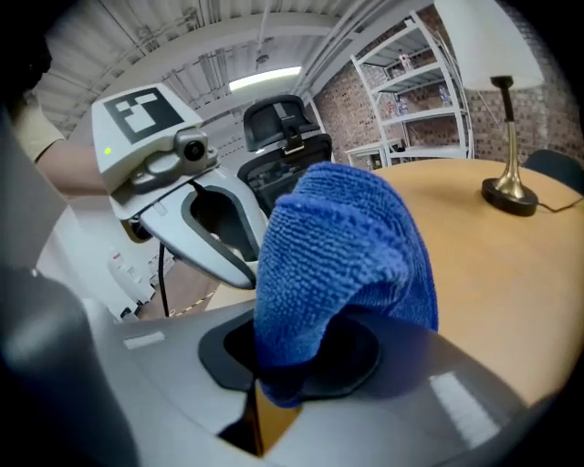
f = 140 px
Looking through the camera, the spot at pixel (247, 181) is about 54 cm away.
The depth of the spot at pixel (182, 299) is 151 cm.
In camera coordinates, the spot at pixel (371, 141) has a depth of 214 cm.
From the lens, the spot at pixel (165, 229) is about 7 cm away.
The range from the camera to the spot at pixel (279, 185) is 63 cm.
